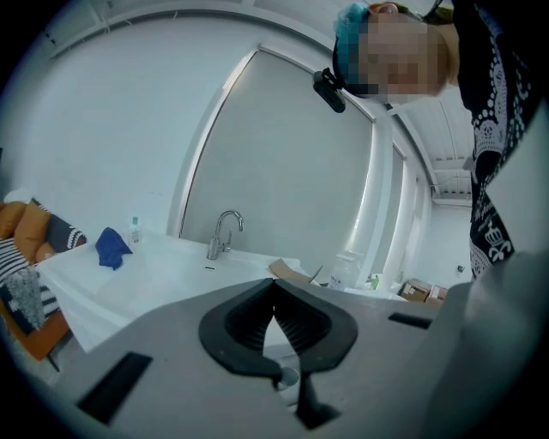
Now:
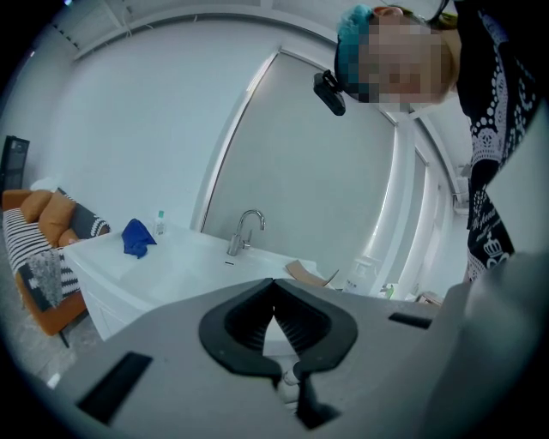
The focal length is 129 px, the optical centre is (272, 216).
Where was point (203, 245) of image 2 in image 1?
[181, 251]
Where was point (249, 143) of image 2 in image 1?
[225, 142]
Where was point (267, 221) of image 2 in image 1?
[245, 222]
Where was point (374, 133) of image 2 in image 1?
[352, 130]
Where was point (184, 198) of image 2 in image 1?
[158, 202]
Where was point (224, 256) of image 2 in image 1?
[204, 261]
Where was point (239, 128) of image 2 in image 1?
[215, 126]
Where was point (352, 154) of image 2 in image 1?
[331, 151]
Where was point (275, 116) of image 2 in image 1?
[252, 114]
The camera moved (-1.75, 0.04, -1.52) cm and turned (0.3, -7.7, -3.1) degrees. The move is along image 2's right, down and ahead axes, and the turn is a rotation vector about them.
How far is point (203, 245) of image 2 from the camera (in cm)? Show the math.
In image 1: (181, 251)
Lens distortion: too large to triangulate
Estimated depth ≈ 60.5 cm
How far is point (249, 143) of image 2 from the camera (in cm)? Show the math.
In image 1: (225, 142)
Lens distortion: too large to triangulate
Estimated depth ≈ 81.1 cm
